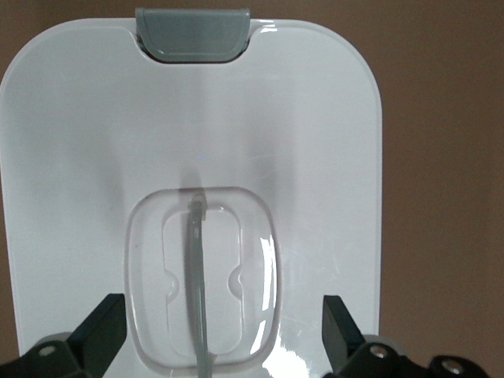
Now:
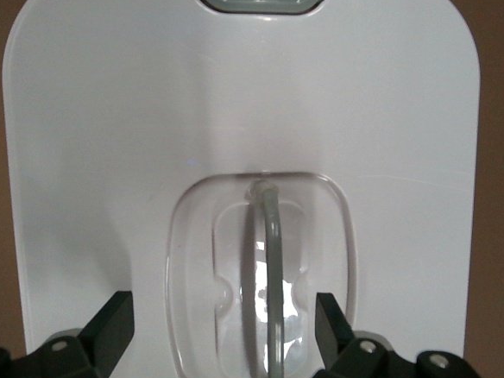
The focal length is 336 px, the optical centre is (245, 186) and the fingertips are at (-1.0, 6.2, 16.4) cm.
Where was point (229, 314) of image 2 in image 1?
[177, 300]
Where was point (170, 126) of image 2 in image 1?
[125, 152]
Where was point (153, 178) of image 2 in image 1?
[113, 192]
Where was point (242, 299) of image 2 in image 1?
[186, 289]
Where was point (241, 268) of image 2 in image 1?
[184, 264]
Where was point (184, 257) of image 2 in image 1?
[140, 255]
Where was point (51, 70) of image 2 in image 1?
[32, 110]
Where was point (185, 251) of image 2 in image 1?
[140, 250]
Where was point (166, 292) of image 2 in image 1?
[126, 282]
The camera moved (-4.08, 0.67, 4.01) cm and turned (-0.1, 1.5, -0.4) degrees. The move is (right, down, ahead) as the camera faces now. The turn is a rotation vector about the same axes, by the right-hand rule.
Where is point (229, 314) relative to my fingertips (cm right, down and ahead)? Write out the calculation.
In image 1: (177, 300)
Lens distortion: small
Without the rotation = (177, 300) rotated by (0.1, -1.5, 0.4) degrees = (167, 299)
Parallax in x = 167 − 229 = -62 px
Pixels from centre = 167 − 245 = -78 px
Depth = (focal length × move right − pixels from centre × move ahead) ÷ parallax = (336 × (-4.08) − (-78) × 4.01) ÷ (-62) = (-1370.88 − (-312.78)) ÷ (-62) = -1058.1 ÷ (-62) = 17.1 cm
Right of the camera = (x − centre x) × depth ÷ focal length = (229 − 245) × 17.1 ÷ 336 = -0.8 cm
Down from the camera = (y − centre y) × depth ÷ focal length = (314 − 186) × 17.1 ÷ 336 = 6.5 cm
From the fingertips = (right, down, depth) − fingertips = (-0.8, 6.5, 17.1) − (-1.0, 6.2, 16.4) = (0.2, 0.3, 0.7) cm
Is that point where the fingertips would close? maybe
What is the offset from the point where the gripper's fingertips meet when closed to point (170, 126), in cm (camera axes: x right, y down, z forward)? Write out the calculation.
In image 1: (125, 152)
Lens distortion: small
Without the rotation = (125, 152) rotated by (0.1, -1.5, 0.4) degrees = (115, 150)
Parallax in x = 115 − 170 = -55 px
Pixels from centre = 115 − 245 = -130 px
Depth = (focal length × move right − pixels from centre × move ahead) ÷ parallax = (336 × (-4.08) − (-130) × 4.01) ÷ (-55) = (-1370.88 − (-521.3)) ÷ (-55) = -849.58 ÷ (-55) = 15.4 cm
Right of the camera = (x − centre x) × depth ÷ focal length = (170 − 245) × 15.4 ÷ 336 = -3.4 cm
Down from the camera = (y − centre y) × depth ÷ focal length = (126 − 186) × 15.4 ÷ 336 = -2.8 cm
From the fingertips = (right, down, depth) − fingertips = (-3.4, -2.8, 15.4) − (-1.0, 6.2, 16.4) = (-2.4, -9.0, -1.0) cm
Is that point where the fingertips would close? no
